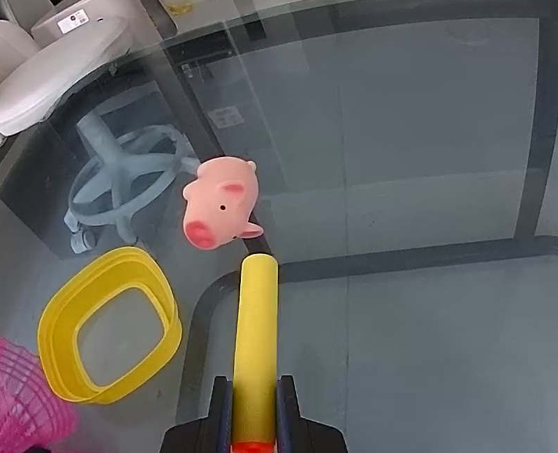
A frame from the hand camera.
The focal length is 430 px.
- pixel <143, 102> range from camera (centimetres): 38.5
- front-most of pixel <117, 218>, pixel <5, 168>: pixel <117, 218>
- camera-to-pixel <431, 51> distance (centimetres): 31.4
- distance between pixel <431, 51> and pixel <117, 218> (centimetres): 27.2
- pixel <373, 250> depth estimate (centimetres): 20.7
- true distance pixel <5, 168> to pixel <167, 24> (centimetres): 55.9
